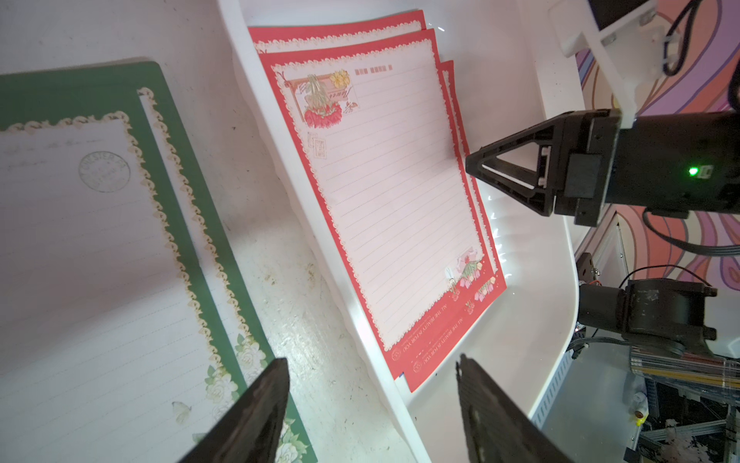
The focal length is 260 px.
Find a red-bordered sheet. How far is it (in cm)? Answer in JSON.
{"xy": [337, 89], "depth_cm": 20.0}
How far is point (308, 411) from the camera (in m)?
0.186
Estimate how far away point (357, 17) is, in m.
0.206
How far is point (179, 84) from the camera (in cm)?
14.8
